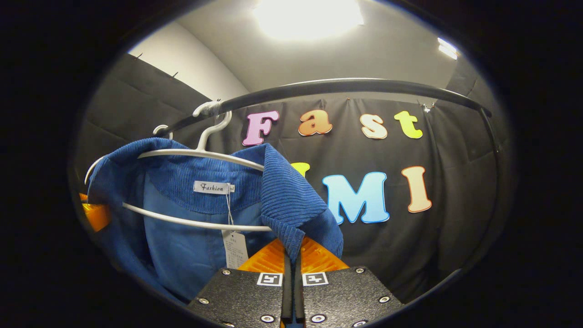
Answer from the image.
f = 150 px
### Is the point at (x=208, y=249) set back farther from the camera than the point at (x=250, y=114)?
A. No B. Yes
A

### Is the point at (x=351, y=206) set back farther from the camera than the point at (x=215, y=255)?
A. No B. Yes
B

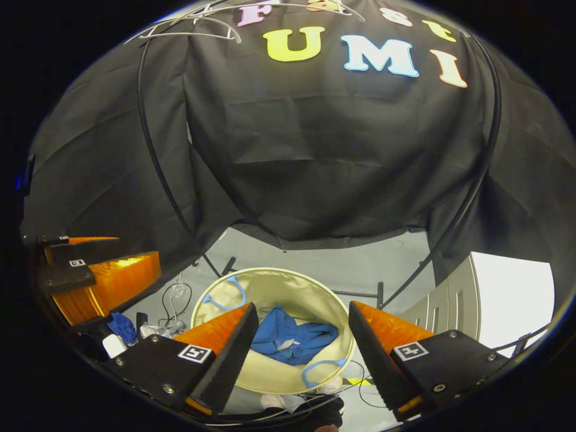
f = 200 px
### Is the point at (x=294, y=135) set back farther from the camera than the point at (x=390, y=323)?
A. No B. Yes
B

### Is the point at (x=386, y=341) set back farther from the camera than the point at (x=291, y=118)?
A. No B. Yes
A

